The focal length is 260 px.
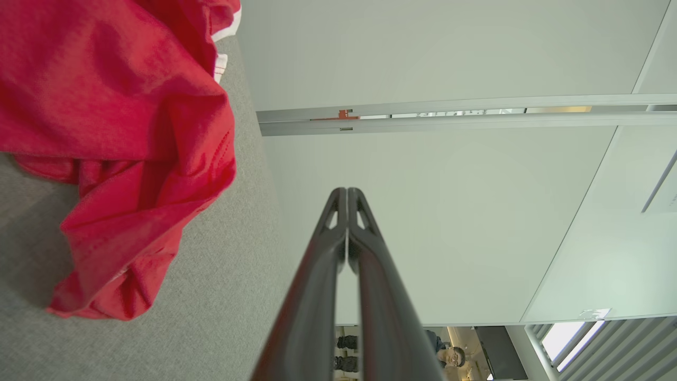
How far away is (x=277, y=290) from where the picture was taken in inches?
16.45

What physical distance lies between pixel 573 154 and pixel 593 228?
0.335 meters

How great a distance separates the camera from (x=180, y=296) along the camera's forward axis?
202mm

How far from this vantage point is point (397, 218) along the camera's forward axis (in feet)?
2.823

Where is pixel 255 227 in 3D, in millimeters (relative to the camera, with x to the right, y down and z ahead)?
(-112, 60, 348)

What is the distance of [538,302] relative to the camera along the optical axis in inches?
41.57

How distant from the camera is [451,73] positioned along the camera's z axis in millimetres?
611

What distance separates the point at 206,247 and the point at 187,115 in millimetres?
146

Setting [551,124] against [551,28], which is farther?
[551,124]

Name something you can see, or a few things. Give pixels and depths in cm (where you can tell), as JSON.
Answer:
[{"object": "person", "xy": [449, 354]}, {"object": "garment", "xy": [106, 137], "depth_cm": 11.1}]

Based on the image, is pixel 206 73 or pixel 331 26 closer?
pixel 206 73

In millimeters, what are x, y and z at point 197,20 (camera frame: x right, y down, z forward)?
(-61, -70, 108)

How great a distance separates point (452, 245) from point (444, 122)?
460 mm

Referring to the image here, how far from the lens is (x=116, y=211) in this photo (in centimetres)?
11.4

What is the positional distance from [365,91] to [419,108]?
0.473 ft

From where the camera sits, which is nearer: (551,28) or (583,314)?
(551,28)

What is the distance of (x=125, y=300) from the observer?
14.3 cm

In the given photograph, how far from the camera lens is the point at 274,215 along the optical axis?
42.7cm
